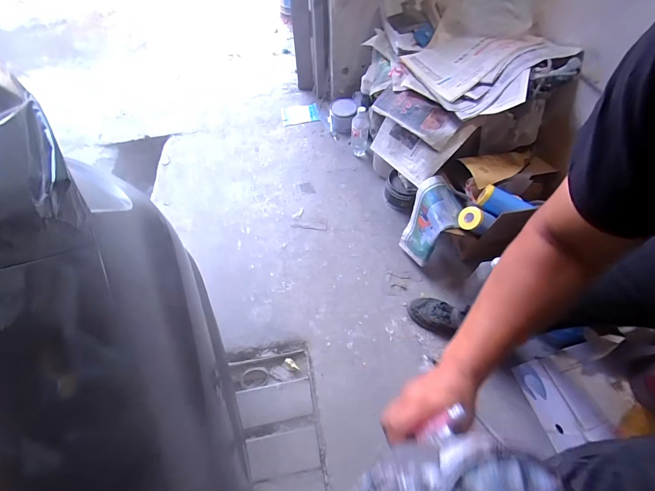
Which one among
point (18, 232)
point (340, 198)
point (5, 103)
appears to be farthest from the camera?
point (340, 198)

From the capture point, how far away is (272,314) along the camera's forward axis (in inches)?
41.46

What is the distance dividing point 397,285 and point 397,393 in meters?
0.339

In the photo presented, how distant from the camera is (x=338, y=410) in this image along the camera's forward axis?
904 mm

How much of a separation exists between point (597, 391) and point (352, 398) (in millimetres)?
606

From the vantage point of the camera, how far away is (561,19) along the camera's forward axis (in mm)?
1019

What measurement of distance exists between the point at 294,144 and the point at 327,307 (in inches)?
31.56

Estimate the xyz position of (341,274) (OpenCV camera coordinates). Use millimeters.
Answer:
(49, 102, 1121)

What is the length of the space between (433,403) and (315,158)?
121.4 centimetres

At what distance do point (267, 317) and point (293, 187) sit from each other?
1.845 feet

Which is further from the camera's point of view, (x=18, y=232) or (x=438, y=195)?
(x=438, y=195)

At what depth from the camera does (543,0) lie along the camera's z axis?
104.8 cm

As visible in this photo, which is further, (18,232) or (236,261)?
(236,261)

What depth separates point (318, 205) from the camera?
1.280 m

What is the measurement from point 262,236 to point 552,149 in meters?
1.036

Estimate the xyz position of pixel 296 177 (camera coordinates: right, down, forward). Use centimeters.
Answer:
(-13.5, -29.5, 137.1)

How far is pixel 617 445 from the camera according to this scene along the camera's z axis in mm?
616

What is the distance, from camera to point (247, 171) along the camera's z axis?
4.463 feet

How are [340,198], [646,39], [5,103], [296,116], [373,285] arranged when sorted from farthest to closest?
[296,116] → [340,198] → [373,285] → [5,103] → [646,39]

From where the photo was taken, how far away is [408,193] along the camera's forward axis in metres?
1.199

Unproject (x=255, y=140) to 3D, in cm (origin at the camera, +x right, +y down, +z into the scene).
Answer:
(-33.9, -49.8, 150.4)

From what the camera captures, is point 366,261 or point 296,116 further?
point 296,116

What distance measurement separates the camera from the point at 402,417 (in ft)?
1.141
